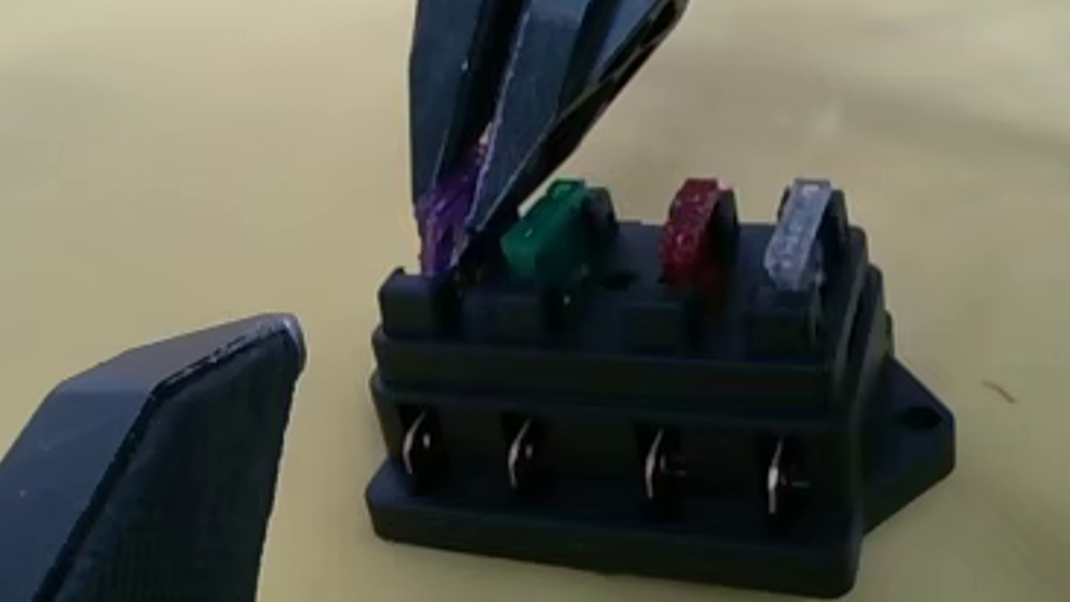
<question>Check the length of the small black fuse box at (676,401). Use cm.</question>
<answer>7.8</answer>
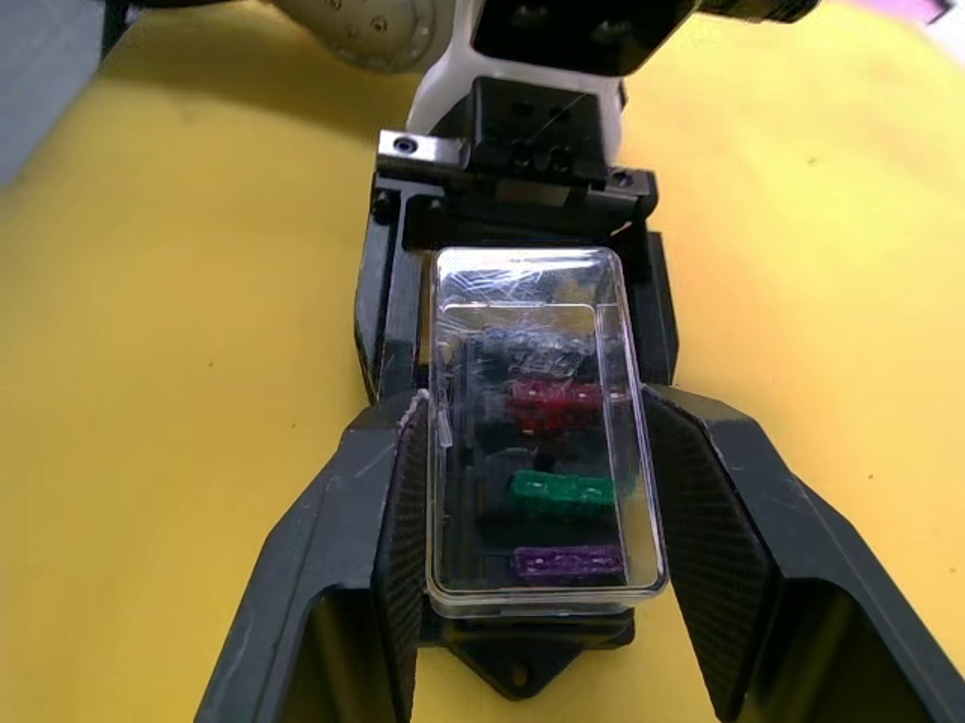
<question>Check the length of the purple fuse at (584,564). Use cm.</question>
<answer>1.8</answer>
